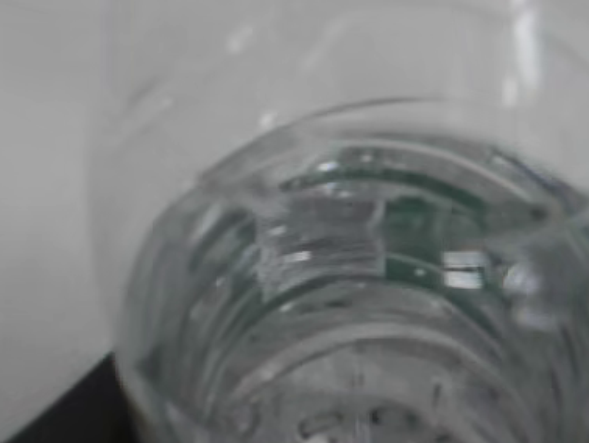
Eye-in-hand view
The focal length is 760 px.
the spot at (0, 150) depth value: 22.5 centimeters
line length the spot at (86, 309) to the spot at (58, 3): 15.5 centimeters
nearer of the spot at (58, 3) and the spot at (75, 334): the spot at (75, 334)
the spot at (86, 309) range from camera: 18.1 centimeters
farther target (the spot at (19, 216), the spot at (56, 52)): the spot at (56, 52)
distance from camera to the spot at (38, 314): 18.0 centimeters
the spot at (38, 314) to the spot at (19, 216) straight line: 3.5 centimeters
